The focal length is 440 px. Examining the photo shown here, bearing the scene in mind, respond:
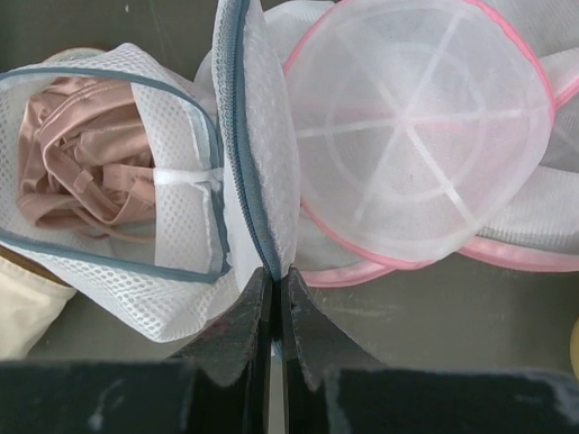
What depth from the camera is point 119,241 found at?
28.4 centimetres

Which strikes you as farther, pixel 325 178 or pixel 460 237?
pixel 325 178

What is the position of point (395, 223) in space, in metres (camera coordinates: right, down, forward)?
(0.061, 0.004, 0.253)

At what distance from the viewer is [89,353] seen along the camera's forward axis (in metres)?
0.381

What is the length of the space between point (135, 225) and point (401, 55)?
0.193m

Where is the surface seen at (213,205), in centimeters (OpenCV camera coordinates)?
(-4.3, -0.7, 24.6)

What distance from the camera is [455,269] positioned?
286mm

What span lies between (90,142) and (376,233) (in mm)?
178

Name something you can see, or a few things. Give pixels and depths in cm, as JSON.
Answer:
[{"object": "dusty-pink bra", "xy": [71, 168], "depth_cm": 26.9}]

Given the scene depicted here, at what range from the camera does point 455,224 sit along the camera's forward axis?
0.246 meters

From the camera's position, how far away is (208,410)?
0.118ft

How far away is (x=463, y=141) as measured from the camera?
24.4cm

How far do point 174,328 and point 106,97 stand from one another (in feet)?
0.446

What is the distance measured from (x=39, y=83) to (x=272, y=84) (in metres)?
0.179

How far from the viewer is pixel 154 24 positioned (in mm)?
376

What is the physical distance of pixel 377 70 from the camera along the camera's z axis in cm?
26.0

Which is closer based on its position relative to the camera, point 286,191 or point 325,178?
point 286,191

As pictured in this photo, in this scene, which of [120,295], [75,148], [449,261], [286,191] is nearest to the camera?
[286,191]
